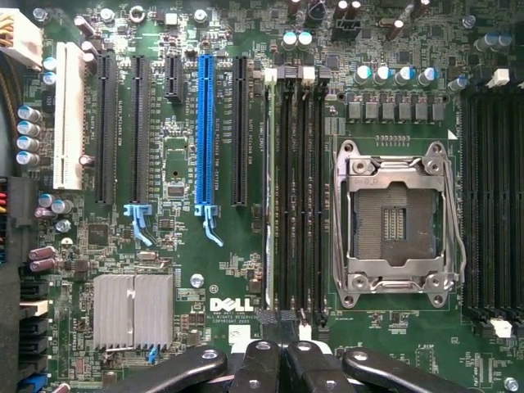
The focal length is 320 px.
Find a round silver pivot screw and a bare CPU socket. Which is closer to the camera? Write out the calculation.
Round silver pivot screw: pixel (210, 354), depth ≈ 8.4 cm
Bare CPU socket: pixel (393, 218), depth ≈ 20.0 cm
Depths: 8.4 < 20.0
Answer: round silver pivot screw
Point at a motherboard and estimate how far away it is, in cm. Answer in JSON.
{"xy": [245, 270], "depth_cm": 20.0}
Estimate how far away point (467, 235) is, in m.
0.200
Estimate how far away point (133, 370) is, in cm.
19.7
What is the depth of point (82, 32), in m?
0.202
